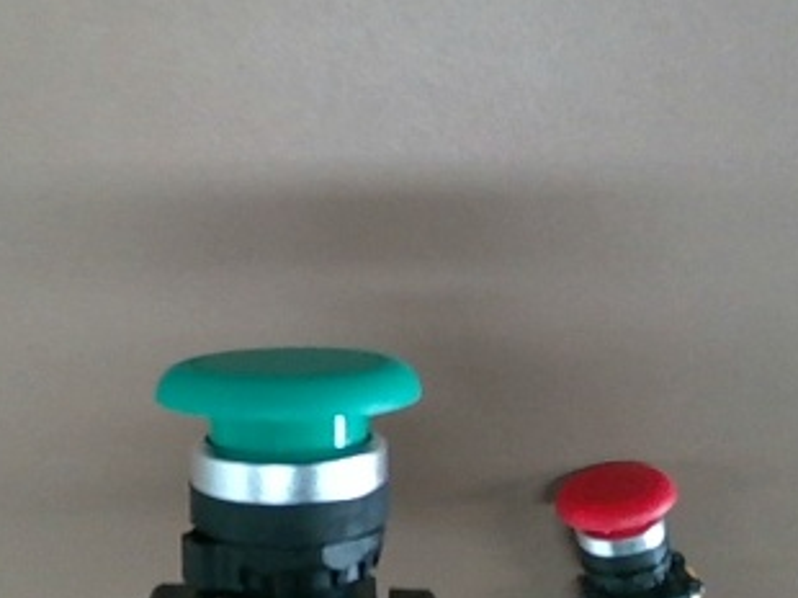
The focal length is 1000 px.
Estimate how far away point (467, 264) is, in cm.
32.8
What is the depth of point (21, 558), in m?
0.354
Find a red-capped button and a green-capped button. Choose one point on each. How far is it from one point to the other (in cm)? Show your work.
Red-capped button: pixel (611, 501), depth ≈ 31.5 cm
Green-capped button: pixel (281, 405), depth ≈ 13.9 cm
Offset in the image plane ≈ 10.3 cm
Depth offset = 31.5 - 13.9 = 17.6 cm
Distance = sqrt(offset in the image plane^2 + depth offset^2) = sqrt(10.3^2 + 17.6^2) = 20.4 cm
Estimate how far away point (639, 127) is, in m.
0.317
